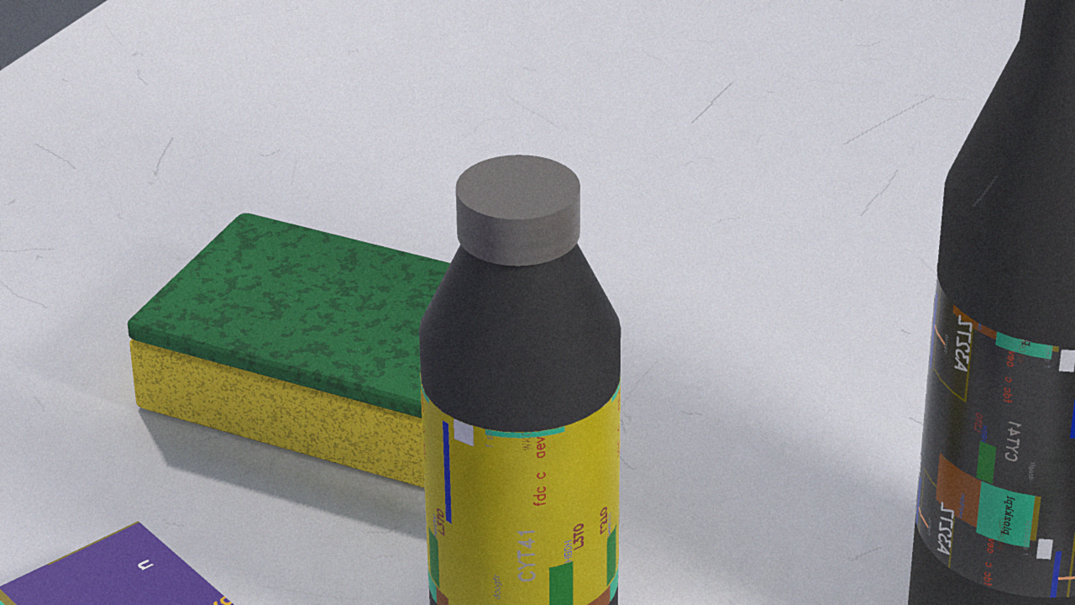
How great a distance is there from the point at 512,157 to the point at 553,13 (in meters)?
0.36

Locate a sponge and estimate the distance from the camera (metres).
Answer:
(293, 344), 0.783 metres

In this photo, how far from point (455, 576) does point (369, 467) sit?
0.09 m

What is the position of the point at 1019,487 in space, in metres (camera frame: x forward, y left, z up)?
(0.657, -0.116, -0.045)

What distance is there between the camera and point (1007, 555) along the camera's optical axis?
2.194 ft

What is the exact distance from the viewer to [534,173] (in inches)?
25.94

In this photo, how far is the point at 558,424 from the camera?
0.67 metres

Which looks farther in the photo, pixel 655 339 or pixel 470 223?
pixel 655 339

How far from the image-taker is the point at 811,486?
777 mm

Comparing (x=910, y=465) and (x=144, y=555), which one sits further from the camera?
(x=910, y=465)

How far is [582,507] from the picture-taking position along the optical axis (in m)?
0.68

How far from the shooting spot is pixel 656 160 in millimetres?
929

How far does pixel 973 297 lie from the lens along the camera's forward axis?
639 mm

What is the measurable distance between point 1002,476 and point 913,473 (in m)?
0.12

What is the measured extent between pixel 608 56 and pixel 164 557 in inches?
13.25

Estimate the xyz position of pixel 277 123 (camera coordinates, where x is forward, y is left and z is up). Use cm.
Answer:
(95.2, 9.1, 6.3)

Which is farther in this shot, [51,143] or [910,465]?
[51,143]

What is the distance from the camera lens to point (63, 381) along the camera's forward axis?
32.41 inches
